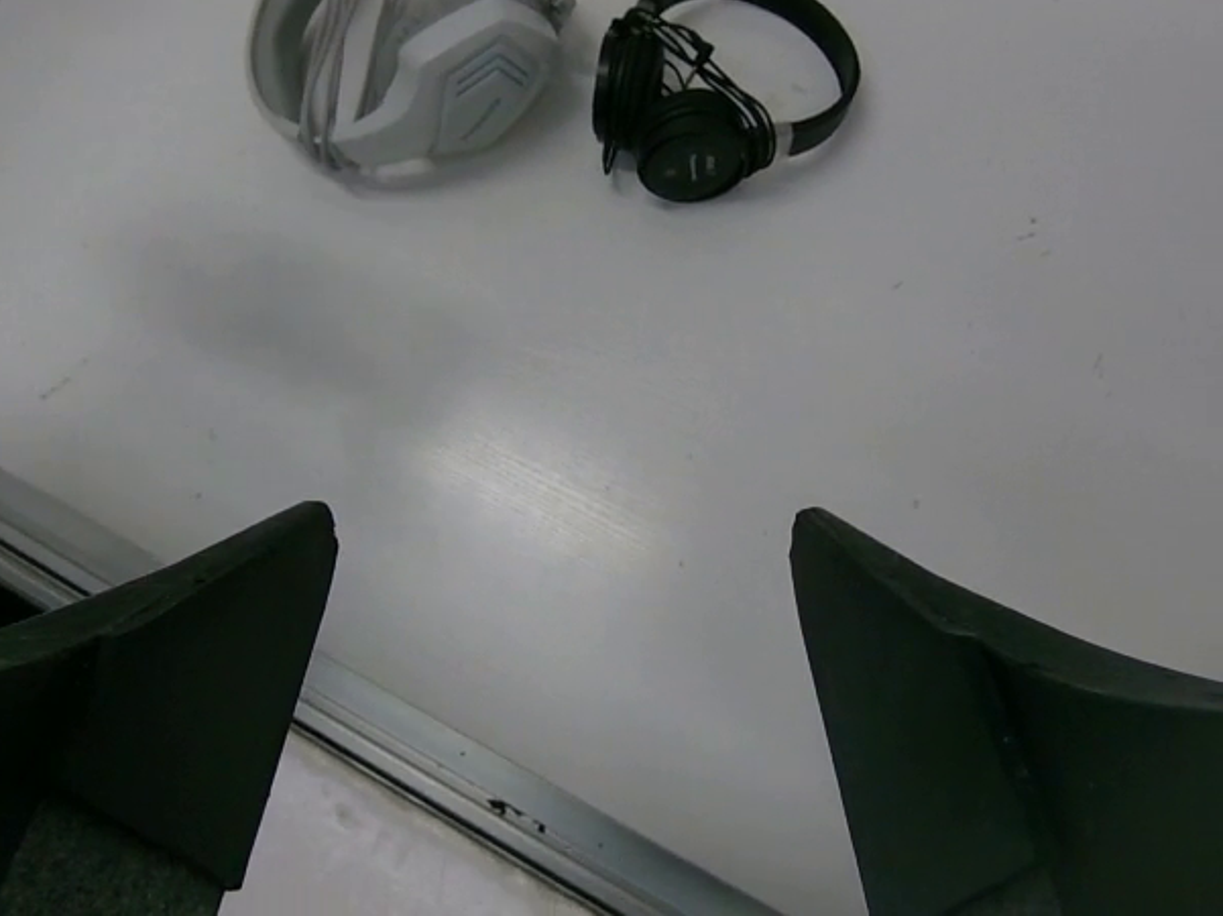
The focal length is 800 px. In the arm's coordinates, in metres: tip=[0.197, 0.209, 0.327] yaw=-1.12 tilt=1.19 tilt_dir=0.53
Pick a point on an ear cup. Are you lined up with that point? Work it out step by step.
Ear cup: pixel (690, 147)
Spot straight below the gripper: (686, 626)
Gap right in the picture: about 0.015 m
Gap up in the picture: about 0.266 m
Picture right, in the arm's axes = (cos(yaw), sin(yaw)) = (cos(-1.12), sin(-1.12)) = (0.436, -0.900)
Picture up, in the arm's axes = (-sin(yaw), cos(yaw)) = (0.900, 0.436)
Move = gap right * picture right + gap up * picture up = 0.015 * (0.436, -0.900) + 0.266 * (0.900, 0.436) = (0.246, 0.102) m
Goal = tip + move = (0.197, 0.209) + (0.246, 0.102) = (0.443, 0.311) m
Length of the move = sqrt(0.246^2 + 0.102^2) = 0.266 m
Lined up (within 0.02 m)? 0.266 >= 0.02, so no
